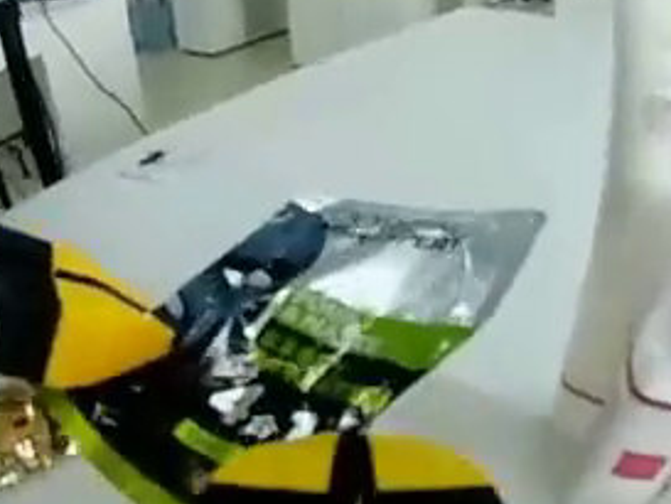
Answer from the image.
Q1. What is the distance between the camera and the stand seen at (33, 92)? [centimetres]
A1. 62.5 cm

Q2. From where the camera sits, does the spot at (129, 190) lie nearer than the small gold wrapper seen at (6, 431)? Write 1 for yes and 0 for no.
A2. 0

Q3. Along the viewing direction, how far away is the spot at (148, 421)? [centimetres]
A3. 14.6 cm

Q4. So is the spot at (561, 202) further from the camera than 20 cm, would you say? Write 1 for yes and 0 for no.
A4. 1

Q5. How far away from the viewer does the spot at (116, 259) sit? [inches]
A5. 12.5 in

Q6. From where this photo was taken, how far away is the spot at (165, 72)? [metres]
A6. 3.244 m

